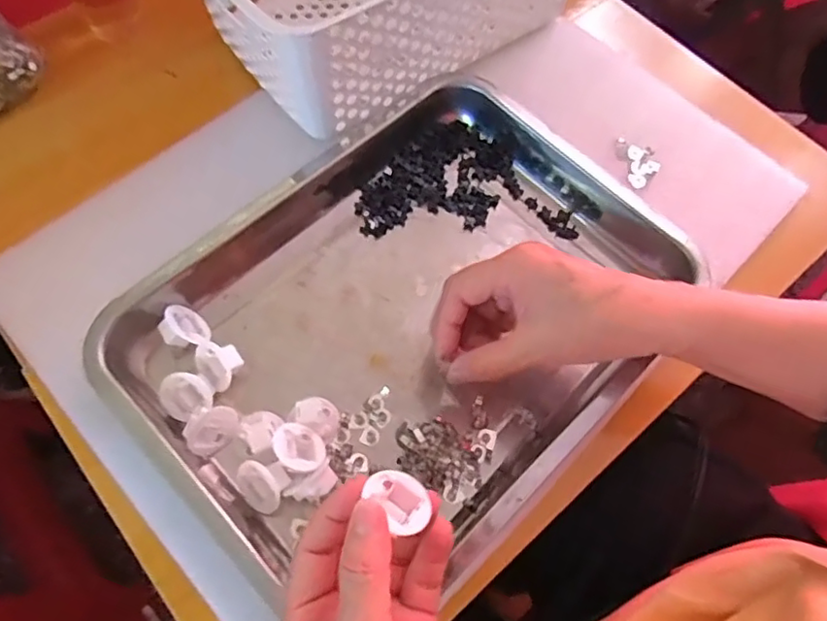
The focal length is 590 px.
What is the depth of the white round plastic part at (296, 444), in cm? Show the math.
Edges: (272, 447), (326, 448)
Actual size ≈ 3.4 cm
Apparent size = √((326 - 272)² + (448 - 447)²) = 54 px
Distance = focal length × actual size / apparent size = 590 × 3.4 / 54 = 37.1 cm
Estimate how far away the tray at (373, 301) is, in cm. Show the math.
Edges: (200, 512), (615, 179)
Actual size ≈ 37.6 cm
Apparent size = √((615 - 200)² + (512 - 179)²) = 532 px
Distance = focal length × actual size / apparent size = 590 × 37.6 / 532 = 41.7 cm
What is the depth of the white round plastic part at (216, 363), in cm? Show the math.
Edges: (196, 346), (230, 384)
Actual size ≈ 3.5 cm
Apparent size = √((230 - 196)² + (384 - 346)²) = 51 px
Distance = focal length × actual size / apparent size = 590 × 3.5 / 51 = 40.5 cm
